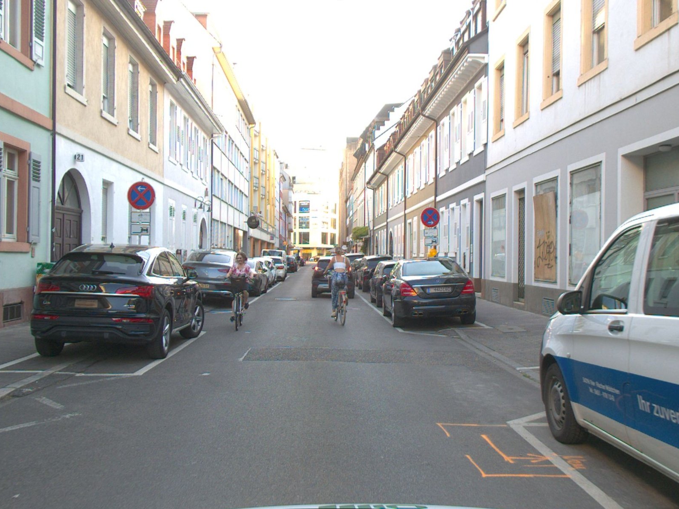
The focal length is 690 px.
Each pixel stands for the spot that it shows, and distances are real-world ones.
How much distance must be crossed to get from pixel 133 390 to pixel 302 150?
28167 millimetres

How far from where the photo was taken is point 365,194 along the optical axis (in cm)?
7850

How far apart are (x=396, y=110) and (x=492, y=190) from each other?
45.7 m

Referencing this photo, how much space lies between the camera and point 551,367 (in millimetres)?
6229

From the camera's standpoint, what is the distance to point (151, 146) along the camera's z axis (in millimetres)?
24080

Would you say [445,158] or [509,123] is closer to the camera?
[509,123]

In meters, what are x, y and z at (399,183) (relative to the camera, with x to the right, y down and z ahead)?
(4.17, -4.71, 47.49)

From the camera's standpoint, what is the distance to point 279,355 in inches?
421

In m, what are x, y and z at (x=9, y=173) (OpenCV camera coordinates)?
(-6.50, -1.52, 13.46)

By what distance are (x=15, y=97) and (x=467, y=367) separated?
32.2ft

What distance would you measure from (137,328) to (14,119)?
615 cm

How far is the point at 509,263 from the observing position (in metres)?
20.2

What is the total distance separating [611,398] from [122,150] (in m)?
18.4

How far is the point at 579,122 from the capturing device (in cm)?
1480

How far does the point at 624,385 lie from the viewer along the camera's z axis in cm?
461

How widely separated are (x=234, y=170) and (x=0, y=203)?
35.8 metres

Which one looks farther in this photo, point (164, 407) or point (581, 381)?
point (164, 407)

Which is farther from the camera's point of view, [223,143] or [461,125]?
[223,143]

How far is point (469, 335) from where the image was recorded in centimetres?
1401

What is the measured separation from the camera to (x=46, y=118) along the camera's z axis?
1471cm

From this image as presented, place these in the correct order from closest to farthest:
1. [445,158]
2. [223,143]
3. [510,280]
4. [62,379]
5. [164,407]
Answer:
[164,407], [62,379], [510,280], [445,158], [223,143]

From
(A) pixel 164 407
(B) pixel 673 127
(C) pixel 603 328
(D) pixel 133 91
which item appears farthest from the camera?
(D) pixel 133 91

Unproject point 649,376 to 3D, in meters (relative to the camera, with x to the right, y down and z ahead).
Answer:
(1.90, 0.71, 4.22)
